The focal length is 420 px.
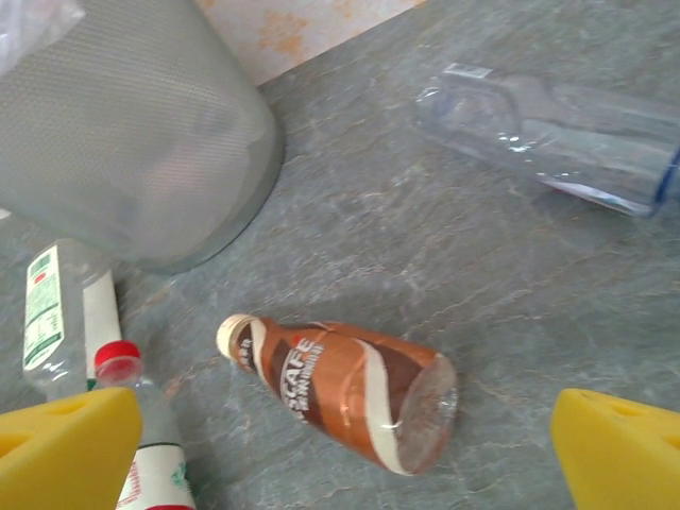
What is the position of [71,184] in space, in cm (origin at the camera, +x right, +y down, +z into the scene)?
(-18.4, -4.5, 27.8)

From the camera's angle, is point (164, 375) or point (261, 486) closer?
point (261, 486)

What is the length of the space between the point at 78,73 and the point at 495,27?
12.39 inches

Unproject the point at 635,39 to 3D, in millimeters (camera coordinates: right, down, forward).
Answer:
(198, -144, 279)

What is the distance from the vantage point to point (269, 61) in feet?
1.530

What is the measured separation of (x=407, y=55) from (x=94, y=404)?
0.386 meters

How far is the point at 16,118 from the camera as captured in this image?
23.3 cm

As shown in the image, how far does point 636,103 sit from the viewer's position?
202mm

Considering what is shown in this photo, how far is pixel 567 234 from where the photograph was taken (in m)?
0.239

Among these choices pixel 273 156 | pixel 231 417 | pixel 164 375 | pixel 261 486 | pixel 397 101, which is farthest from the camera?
pixel 273 156

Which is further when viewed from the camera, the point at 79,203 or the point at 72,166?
the point at 79,203

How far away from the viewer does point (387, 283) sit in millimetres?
280

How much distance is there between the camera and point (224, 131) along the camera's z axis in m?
0.331

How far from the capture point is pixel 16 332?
18.97 inches

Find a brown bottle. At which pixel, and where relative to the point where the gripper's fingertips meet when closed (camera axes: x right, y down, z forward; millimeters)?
(345, 394), offset (0, 31, 97)

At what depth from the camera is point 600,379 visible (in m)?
0.200

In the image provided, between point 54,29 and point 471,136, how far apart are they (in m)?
0.232

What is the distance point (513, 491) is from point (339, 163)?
0.867 feet

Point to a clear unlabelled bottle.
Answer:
(553, 139)
